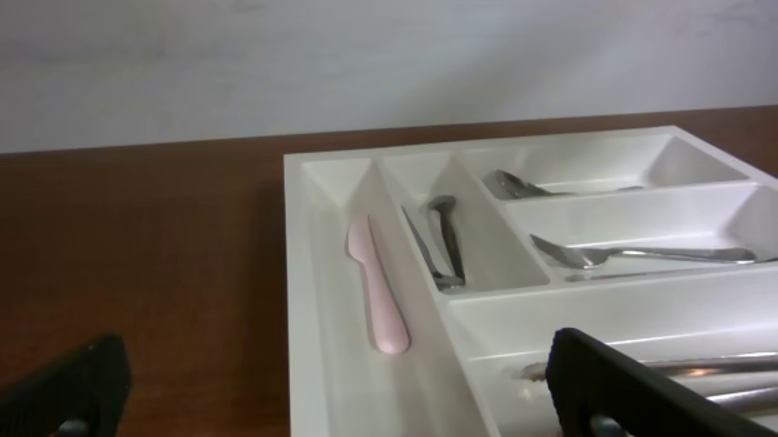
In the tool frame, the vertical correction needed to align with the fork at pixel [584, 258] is 138 millimeters down.
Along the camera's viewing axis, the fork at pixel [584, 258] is 372 millimeters out.
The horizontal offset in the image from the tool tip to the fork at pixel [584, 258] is 205 millimeters right.
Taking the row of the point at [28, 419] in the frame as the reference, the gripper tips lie above it.
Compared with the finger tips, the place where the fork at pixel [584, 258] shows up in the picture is higher.
